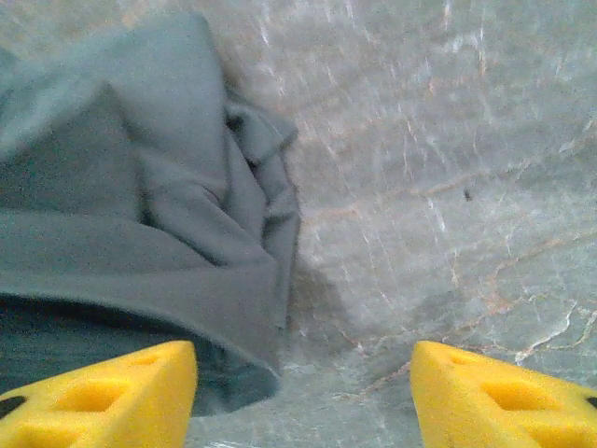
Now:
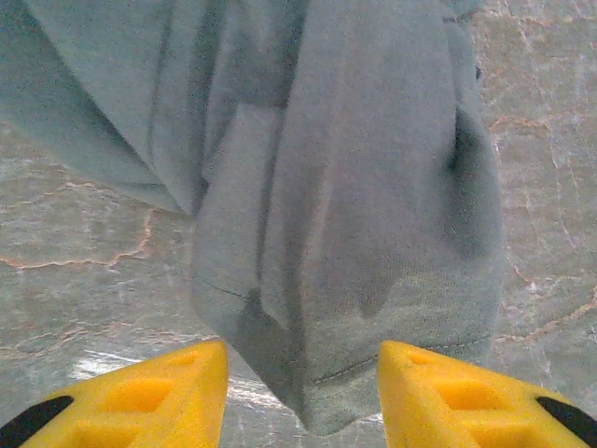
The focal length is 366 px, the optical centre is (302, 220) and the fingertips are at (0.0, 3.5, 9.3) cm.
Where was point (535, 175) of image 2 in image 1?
[350, 252]
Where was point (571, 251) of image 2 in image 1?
[390, 312]
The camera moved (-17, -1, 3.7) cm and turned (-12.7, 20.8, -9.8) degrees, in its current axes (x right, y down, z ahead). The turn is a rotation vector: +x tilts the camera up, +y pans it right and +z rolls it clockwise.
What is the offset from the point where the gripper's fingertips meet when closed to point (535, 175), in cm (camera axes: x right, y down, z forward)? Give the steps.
In image 1: (350, 252)
Lens distortion: small
Corrected for the turn = (350, 252) rotated by (12.7, -20.8, 9.8) degrees = (216, 166)
Disparity in x = 216 - 535 = -319 px
Pixels from centre = 216 - 302 = -86 px
Depth = (focal length * move right - pixels from centre * move ahead) / disparity = (366 * (-17) - (-86) * 3.7) / (-319) = (-6222 - (-318.2)) / (-319) = -5903.8 / (-319) = 18.5 cm
Right of the camera ~ 12.0 cm
Down from the camera ~ -2.3 cm
Offset = (right, down, depth) - fingertips = (12.0, -2.3, 18.5) - (0.0, 3.5, 9.3) = (12.0, -5.8, 9.2) cm
If I closed now, would that point be between the fingertips? no
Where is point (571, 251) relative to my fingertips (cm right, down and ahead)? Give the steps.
In image 1: (390, 312)
Lens distortion: small
Corrected for the turn = (390, 312) rotated by (12.7, -20.8, 9.8) degrees = (245, 230)
Disparity in x = 245 - 571 = -326 px
Pixels from centre = 245 - 302 = -57 px
Depth = (focal length * move right - pixels from centre * move ahead) / disparity = (366 * (-17) - (-57) * 3.7) / (-326) = (-6222 - (-210.9)) / (-326) = -6011.1 / (-326) = 18.4 cm
Right of the camera ~ 13.7 cm
Down from the camera ~ 1.6 cm
Offset = (right, down, depth) - fingertips = (13.7, 1.6, 18.4) - (0.0, 3.5, 9.3) = (13.7, -1.9, 9.1) cm
If I closed now, would that point be between the fingertips? no
